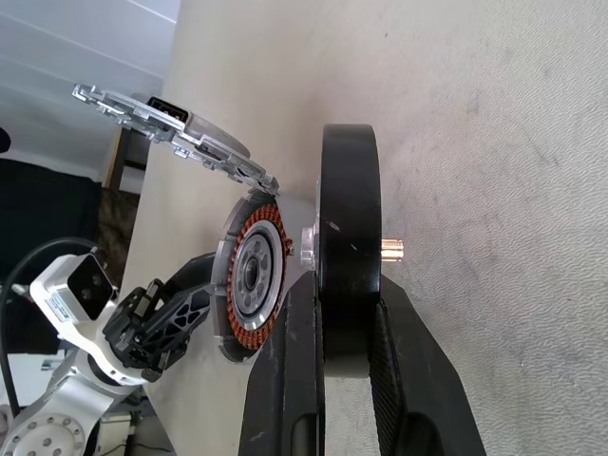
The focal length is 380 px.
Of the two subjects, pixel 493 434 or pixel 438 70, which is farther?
pixel 438 70

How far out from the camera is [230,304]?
228mm

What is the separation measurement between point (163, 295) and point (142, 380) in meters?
0.07

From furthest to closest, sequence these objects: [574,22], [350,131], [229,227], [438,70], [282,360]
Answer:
1. [229,227]
2. [438,70]
3. [574,22]
4. [350,131]
5. [282,360]

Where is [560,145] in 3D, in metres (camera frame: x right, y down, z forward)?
(0.079, -0.025, 0.115)

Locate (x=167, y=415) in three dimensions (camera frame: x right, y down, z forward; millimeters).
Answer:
(-124, 174, 343)

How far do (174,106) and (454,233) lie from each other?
0.12 metres

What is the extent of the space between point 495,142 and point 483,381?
0.268 feet

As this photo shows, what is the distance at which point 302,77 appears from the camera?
0.26m

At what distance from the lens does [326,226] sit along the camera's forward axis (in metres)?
0.08

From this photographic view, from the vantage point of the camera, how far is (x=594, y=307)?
0.10m

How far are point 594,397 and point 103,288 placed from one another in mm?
302

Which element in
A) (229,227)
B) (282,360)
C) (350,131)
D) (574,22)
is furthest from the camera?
(229,227)

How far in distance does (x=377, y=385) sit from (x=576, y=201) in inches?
3.26

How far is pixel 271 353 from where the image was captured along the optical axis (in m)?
0.07

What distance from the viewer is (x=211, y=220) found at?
0.36m

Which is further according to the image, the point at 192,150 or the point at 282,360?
the point at 192,150

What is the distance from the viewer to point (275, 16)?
1.046 ft

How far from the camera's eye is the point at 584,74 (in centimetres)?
11.3

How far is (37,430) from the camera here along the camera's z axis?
27.9 cm

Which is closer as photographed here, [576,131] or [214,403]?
[576,131]

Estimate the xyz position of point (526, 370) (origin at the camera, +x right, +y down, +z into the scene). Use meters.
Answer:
(0.067, 0.043, 0.111)

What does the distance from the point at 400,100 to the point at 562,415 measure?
13.6 cm
